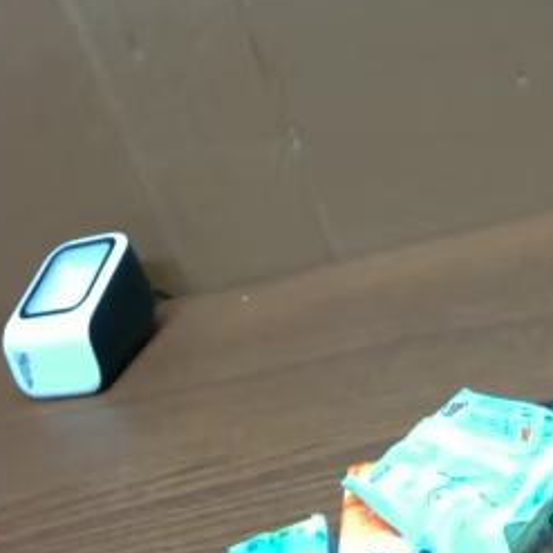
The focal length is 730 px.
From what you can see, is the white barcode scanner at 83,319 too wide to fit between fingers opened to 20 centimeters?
No.
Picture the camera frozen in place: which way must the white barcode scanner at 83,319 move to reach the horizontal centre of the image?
Right.
